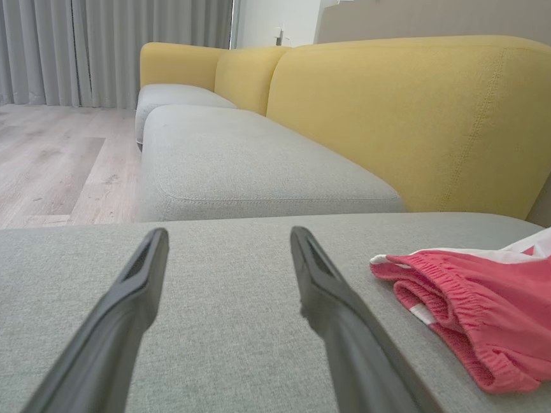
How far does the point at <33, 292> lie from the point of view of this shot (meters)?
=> Looks like 0.211 meters.
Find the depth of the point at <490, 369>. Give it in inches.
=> Approximately 8.0 inches.
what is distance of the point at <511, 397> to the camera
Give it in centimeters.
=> It's 21.2 centimeters away.
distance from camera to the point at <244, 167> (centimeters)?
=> It's about 65.5 centimeters away.
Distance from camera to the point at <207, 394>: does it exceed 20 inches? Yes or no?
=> no
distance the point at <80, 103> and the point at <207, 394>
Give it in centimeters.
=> Roughly 364.2 centimeters in a straight line.
